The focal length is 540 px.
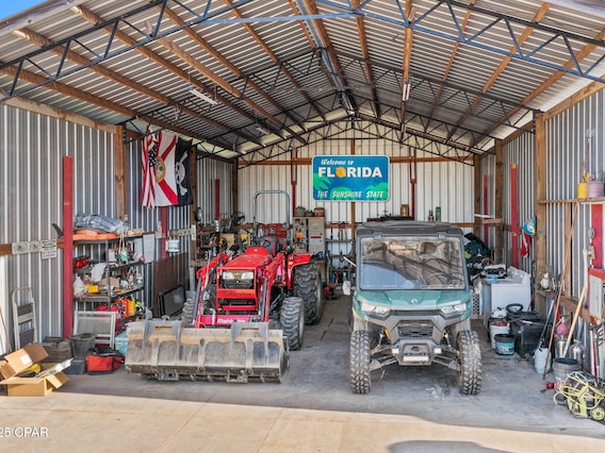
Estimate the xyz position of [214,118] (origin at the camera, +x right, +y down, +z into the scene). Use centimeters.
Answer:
(-195, -240, 1208)

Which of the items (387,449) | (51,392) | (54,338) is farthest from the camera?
(54,338)

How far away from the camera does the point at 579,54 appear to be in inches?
243

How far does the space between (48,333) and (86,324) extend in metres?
0.54

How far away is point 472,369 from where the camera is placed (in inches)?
231

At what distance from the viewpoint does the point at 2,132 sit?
675cm

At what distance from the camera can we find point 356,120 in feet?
52.2

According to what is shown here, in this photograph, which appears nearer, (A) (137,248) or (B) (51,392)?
(B) (51,392)

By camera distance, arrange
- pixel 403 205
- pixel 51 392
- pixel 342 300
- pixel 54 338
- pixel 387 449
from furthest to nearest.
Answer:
pixel 403 205
pixel 342 300
pixel 54 338
pixel 51 392
pixel 387 449

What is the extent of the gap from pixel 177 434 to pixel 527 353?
4.96m

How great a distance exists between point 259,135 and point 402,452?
11.9 metres

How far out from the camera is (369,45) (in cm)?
890

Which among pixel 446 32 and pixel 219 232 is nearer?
pixel 446 32

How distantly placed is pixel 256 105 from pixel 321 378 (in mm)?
6855

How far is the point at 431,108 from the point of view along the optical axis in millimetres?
12036

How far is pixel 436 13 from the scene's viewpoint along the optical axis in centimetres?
658

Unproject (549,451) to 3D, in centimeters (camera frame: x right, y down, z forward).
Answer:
(210, 192, 458)

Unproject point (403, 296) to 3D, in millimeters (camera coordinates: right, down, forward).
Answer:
(1135, 787, 6090)

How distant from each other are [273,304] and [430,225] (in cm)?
294

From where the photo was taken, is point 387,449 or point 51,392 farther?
point 51,392

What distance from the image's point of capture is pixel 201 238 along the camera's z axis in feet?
45.5

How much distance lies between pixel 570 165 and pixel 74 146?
287 inches

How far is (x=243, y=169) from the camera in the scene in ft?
55.6
